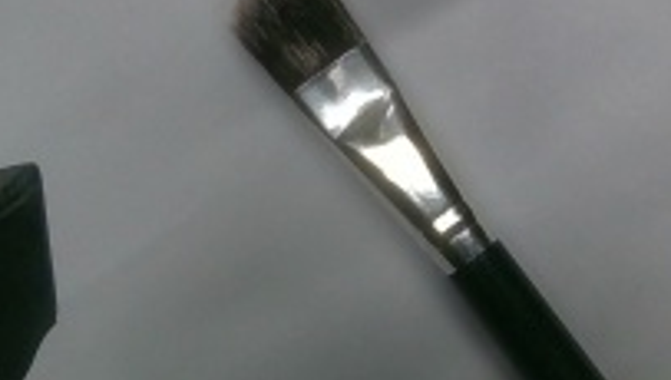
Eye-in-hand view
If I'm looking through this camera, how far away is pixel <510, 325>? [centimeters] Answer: About 13.9 cm.
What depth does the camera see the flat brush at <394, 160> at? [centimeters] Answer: Approximately 14.5 cm.
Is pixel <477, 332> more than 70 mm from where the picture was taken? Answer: yes
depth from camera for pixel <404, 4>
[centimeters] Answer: 14.8 cm or so.
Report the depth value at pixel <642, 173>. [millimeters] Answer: That's 146 mm.
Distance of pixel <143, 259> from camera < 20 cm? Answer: yes
